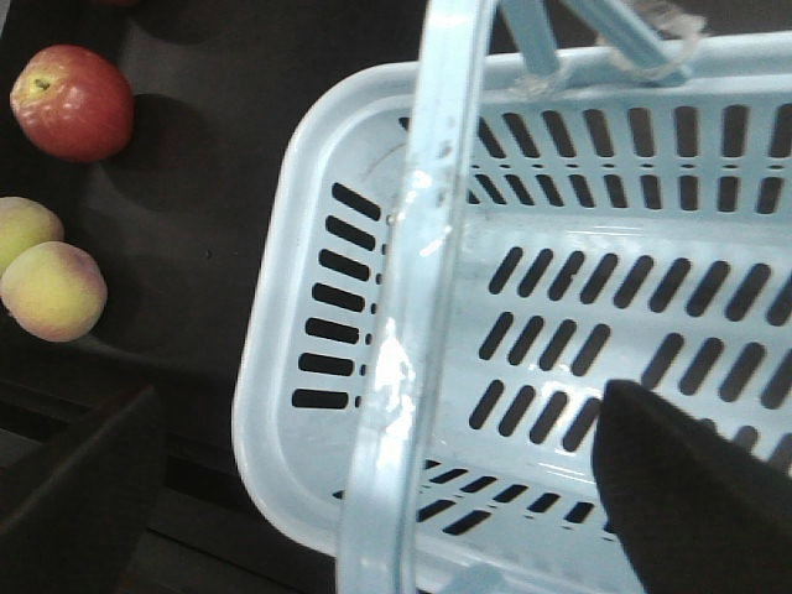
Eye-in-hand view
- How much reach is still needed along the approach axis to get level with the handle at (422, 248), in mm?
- 15 millimetres
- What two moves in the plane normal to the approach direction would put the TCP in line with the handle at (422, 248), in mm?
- right: 8 millimetres, up: 31 millimetres
